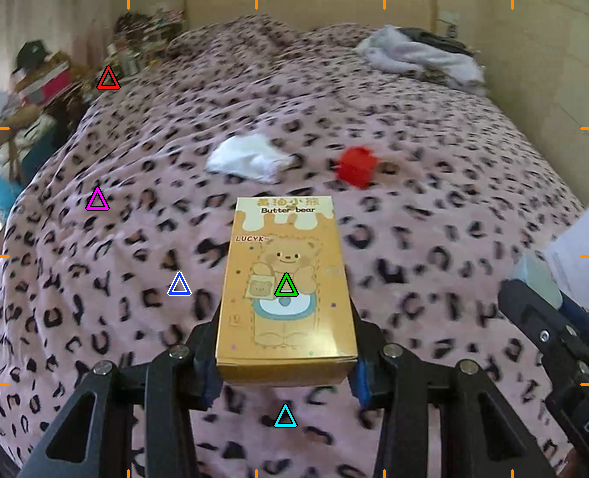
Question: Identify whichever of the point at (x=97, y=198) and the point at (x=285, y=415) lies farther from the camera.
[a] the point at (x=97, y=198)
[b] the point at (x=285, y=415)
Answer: [a] the point at (x=97, y=198)

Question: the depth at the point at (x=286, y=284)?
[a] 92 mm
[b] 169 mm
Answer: [a] 92 mm

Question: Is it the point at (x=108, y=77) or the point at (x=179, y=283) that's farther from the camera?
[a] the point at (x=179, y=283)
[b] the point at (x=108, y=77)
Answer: [b] the point at (x=108, y=77)

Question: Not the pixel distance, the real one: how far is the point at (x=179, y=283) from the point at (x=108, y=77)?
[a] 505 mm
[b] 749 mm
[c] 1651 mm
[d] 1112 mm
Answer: [c] 1651 mm

